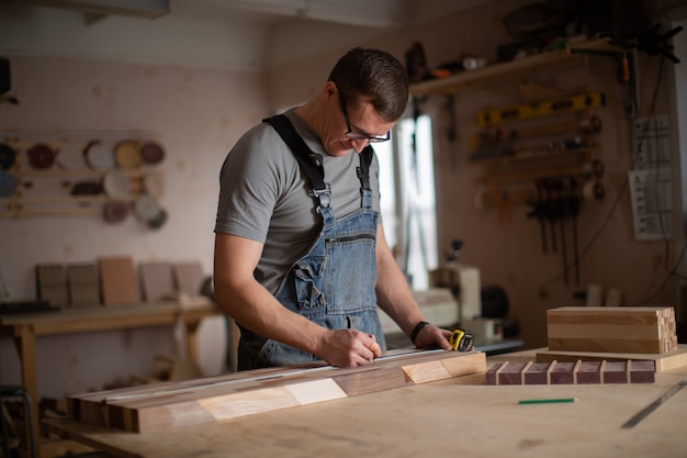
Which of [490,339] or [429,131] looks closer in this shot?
[490,339]

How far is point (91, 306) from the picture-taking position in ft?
20.1

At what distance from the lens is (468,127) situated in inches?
220

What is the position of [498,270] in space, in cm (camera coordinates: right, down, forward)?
(105, 28, 543)

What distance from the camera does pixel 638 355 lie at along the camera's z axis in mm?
2076

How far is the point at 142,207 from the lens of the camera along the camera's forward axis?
265 inches

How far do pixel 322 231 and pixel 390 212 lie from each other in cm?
443

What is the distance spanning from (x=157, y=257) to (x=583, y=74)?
3845 millimetres

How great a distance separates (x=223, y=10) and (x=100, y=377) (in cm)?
328

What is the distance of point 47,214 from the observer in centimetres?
633

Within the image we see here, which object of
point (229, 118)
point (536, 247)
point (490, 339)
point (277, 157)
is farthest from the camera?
point (229, 118)

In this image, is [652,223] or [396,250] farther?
[396,250]

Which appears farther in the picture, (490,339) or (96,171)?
(96,171)

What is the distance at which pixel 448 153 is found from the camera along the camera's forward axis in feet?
18.9

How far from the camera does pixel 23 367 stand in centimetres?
532

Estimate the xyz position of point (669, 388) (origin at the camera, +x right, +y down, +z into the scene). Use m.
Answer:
(0.73, 0.35, 1.78)

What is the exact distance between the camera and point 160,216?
6.80 meters

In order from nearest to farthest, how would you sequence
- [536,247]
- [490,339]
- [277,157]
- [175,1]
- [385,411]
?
[385,411]
[277,157]
[490,339]
[536,247]
[175,1]

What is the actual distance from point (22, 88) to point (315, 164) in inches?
190

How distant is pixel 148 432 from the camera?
1515mm

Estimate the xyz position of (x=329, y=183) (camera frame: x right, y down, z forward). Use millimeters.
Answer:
(-39, -129, 2295)

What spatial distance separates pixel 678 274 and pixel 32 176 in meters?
4.72

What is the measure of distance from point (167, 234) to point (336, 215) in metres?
4.85
